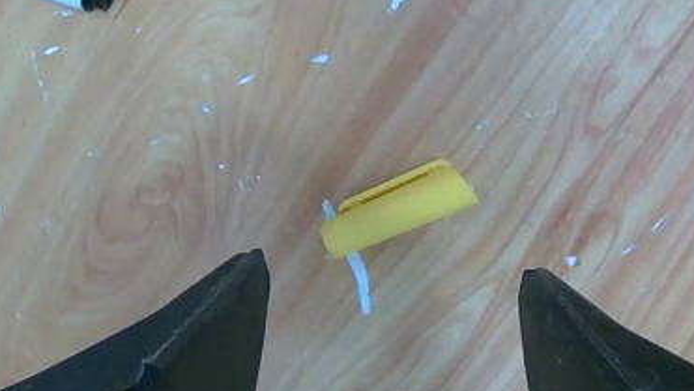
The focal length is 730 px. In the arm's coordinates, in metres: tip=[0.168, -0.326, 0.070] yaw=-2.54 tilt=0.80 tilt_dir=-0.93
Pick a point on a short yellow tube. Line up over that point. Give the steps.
Short yellow tube: pixel (401, 208)
Where the gripper would land: (398, 238)
Gap right in the picture: about 0.001 m
Gap up in the picture: about 0.008 m
Picture right, in the arm's axes = (cos(yaw), sin(yaw)) = (cos(-2.54), sin(-2.54)) = (-0.824, -0.566)
Picture up, in the arm's axes = (-sin(yaw), cos(yaw)) = (0.566, -0.824)
Move = gap right * picture right + gap up * picture up = 0.001 * (-0.824, -0.566) + 0.008 * (0.566, -0.824) = (0.004, -0.007) m
Goal = tip + move = (0.168, -0.326) + (0.004, -0.007) = (0.172, -0.333) m
Length of the move = sqrt(0.004^2 + (-0.007)^2) = 0.008 m
Already lined up (within 0.02 m)? 0.008 < 0.02, so yes
